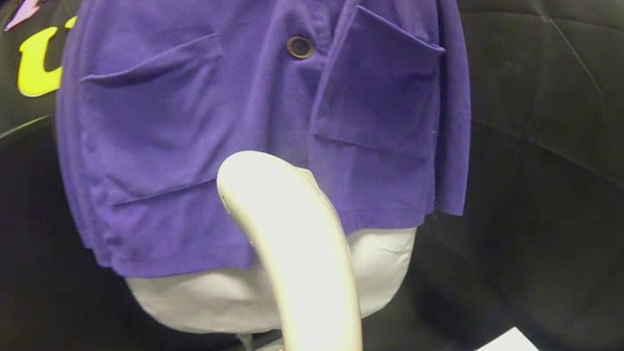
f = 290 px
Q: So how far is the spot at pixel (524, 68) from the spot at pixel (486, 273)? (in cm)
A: About 53.7 cm, straight-line.
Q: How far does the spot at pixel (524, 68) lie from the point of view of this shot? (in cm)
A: It's roughly 45.4 cm from the lens.
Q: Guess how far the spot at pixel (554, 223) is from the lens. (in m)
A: Close to 0.418 m.
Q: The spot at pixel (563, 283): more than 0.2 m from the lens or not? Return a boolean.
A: True
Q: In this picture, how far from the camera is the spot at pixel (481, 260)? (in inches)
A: Maybe 22.5 in.
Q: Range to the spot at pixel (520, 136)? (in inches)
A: 19.3 in.
